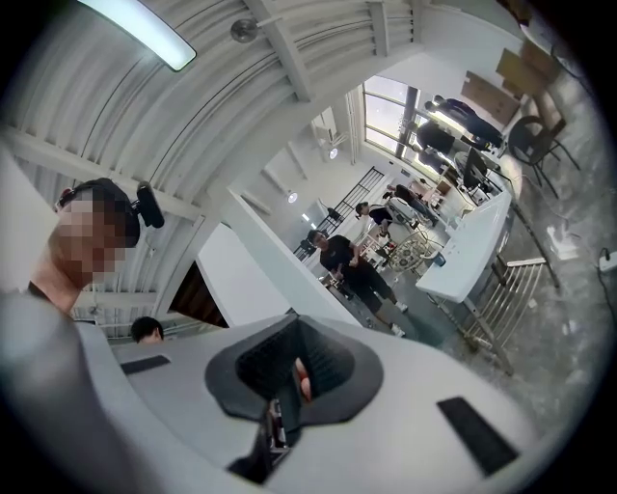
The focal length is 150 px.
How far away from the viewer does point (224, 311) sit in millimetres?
1357

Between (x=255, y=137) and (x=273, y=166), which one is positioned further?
(x=273, y=166)

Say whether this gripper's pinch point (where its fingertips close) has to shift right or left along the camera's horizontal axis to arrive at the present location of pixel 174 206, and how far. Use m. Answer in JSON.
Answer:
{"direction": "left", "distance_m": 1.302}

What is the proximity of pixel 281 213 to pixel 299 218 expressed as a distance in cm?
108.3

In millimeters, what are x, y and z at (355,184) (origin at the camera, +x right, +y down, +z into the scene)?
(2700, -3187, 7084)

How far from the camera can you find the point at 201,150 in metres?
1.118

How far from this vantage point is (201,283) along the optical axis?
2015 millimetres

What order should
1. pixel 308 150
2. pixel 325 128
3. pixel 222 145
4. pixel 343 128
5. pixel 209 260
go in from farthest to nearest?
pixel 308 150, pixel 343 128, pixel 325 128, pixel 209 260, pixel 222 145

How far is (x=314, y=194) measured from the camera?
7.781m

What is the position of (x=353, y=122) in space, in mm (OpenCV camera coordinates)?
(2061, -5135, 4816)

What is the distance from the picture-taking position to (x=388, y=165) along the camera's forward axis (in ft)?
19.528

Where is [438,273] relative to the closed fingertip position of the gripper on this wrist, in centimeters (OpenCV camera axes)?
(84.4, 12.2, 60.3)

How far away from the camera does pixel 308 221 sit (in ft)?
26.146

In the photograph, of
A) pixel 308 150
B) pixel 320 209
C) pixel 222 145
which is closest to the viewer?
pixel 222 145

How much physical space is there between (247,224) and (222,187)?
640mm

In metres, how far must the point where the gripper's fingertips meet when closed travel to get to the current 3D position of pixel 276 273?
0.915

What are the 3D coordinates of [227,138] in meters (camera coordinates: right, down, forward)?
(-0.798, -1.115, 1.212)

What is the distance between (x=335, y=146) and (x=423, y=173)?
4.182 metres

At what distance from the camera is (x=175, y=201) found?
120.8 centimetres

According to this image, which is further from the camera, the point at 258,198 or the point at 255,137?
the point at 258,198

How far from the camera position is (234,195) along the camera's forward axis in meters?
1.369

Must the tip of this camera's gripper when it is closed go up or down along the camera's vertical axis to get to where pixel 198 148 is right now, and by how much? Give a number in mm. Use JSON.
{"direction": "up", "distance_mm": 1005}

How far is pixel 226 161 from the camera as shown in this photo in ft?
4.569

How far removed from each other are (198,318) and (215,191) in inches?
95.91

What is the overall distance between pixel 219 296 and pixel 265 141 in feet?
5.823

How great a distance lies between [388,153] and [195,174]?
7.528 metres
